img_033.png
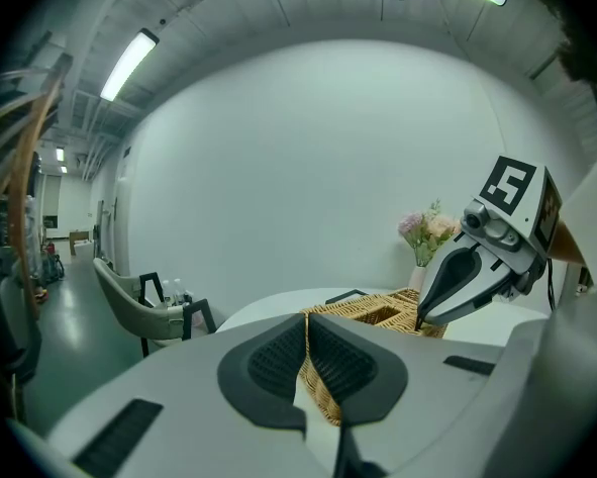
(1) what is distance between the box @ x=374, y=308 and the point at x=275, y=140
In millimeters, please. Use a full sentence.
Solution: distance from the box @ x=374, y=308 to the point at x=275, y=140 is roughly 789 millimeters
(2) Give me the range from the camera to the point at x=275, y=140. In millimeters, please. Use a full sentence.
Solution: Relative to the camera, the point at x=275, y=140 sits at a depth of 677 millimeters.
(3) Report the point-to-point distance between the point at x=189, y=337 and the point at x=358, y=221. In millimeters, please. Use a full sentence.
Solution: The distance separating the point at x=189, y=337 and the point at x=358, y=221 is roughly 831 millimeters.
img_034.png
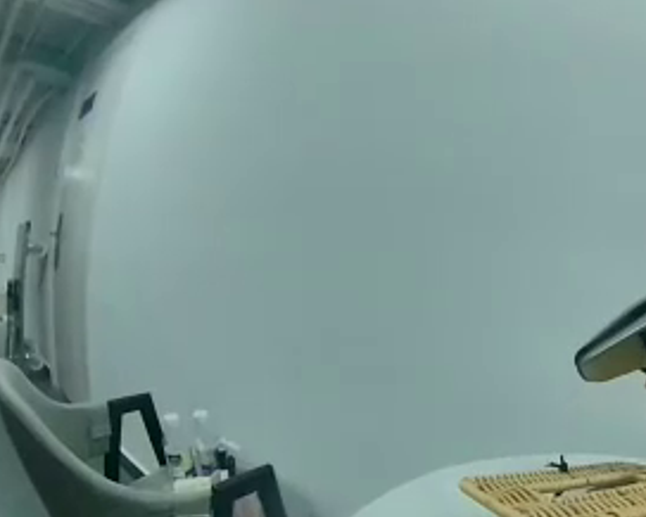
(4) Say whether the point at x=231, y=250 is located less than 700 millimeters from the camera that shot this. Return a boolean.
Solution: False
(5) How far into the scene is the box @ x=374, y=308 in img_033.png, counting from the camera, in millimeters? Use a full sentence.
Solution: The box @ x=374, y=308 in img_033.png is at a depth of 217 millimeters.
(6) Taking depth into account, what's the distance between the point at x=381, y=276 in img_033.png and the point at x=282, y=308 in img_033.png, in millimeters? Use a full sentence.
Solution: The Euclidean distance from the point at x=381, y=276 in img_033.png to the point at x=282, y=308 in img_033.png measures 421 millimeters.
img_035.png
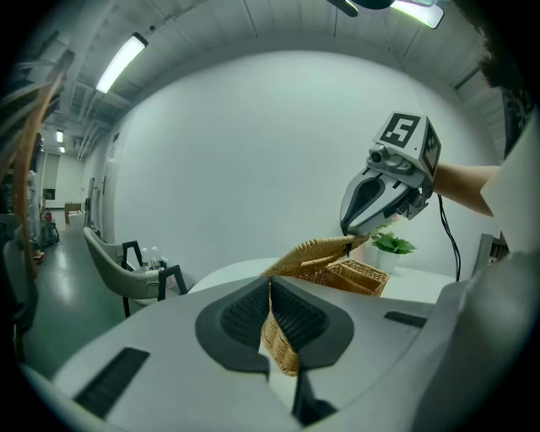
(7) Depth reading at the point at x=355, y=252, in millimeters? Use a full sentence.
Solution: The point at x=355, y=252 sits 453 millimeters from the camera.
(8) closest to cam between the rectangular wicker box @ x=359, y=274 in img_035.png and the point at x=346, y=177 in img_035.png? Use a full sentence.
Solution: Between the rectangular wicker box @ x=359, y=274 in img_035.png and the point at x=346, y=177 in img_035.png, the one that comes first in depth is the rectangular wicker box @ x=359, y=274 in img_035.png.
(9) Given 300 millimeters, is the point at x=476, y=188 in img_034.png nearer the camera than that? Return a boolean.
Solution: False
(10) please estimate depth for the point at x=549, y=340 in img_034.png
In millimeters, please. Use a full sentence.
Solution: Seen from the camera, the point at x=549, y=340 in img_034.png lies at a depth of 474 millimeters.
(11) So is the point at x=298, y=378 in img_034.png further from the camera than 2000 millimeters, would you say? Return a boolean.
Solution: False
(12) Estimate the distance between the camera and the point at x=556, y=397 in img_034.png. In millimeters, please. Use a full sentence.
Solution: Looking through the camera, the point at x=556, y=397 in img_034.png is about 450 millimeters away.
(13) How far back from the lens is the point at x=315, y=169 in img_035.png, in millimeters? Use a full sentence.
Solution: The distance from the camera to the point at x=315, y=169 in img_035.png is 583 millimeters.
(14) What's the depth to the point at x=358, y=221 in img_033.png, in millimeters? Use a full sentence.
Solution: Looking through the camera, the point at x=358, y=221 in img_033.png is about 581 millimeters away.
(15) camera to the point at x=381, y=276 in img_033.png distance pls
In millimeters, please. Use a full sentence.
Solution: The distance from the camera to the point at x=381, y=276 in img_033.png is 561 millimeters.
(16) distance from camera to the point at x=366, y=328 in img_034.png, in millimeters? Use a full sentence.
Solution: Relative to the camera, the point at x=366, y=328 in img_034.png sits at a depth of 726 millimeters.
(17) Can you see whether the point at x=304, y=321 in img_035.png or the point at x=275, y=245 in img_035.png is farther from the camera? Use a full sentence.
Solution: Of the pair the point at x=304, y=321 in img_035.png and the point at x=275, y=245 in img_035.png, the one farther out is the point at x=275, y=245 in img_035.png.
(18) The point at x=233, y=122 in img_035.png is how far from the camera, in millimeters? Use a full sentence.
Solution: Measured from the camera, the point at x=233, y=122 in img_035.png is 672 millimeters away.
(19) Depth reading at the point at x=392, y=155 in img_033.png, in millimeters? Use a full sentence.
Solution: The point at x=392, y=155 in img_033.png sits 520 millimeters from the camera.
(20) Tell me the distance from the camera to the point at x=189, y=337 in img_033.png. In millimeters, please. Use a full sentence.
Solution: Along the camera's viewing axis, the point at x=189, y=337 in img_033.png is 488 millimeters out.
